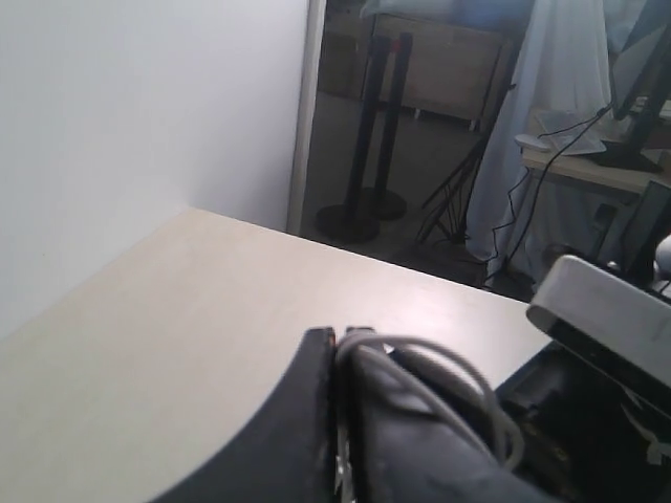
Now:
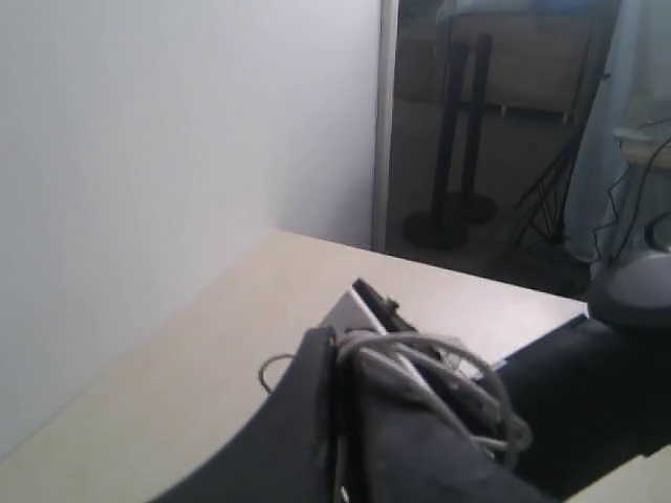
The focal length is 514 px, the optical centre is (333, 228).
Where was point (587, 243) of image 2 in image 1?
[486, 242]
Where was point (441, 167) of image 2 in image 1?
[358, 161]
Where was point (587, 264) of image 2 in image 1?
[484, 263]
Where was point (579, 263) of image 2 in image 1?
[477, 262]
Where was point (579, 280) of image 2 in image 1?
[478, 275]
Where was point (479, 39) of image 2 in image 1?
[401, 38]
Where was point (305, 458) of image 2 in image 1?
on the gripper
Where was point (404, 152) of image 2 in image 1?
[321, 145]
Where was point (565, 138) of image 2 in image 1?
[471, 145]
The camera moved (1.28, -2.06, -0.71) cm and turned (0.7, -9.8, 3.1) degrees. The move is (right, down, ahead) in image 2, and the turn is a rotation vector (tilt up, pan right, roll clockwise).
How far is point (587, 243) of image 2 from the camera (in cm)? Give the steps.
Same point in image 1: (486, 242)
Lens distortion: small
Without the rotation = (486, 242) rotated by (-0.7, 9.8, -3.1) degrees = (589, 238)
Shift in y = 238 - 243 = -5 px, too small to triangulate
Depth ≈ 214.5 cm
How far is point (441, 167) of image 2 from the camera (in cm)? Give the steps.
Same point in image 1: (358, 161)
Lens distortion: small
Without the rotation = (358, 161) rotated by (-0.7, 9.8, -3.1) degrees = (444, 162)
Shift in y = 162 - 167 = -5 px, too small to triangulate
Depth ≈ 251.2 cm
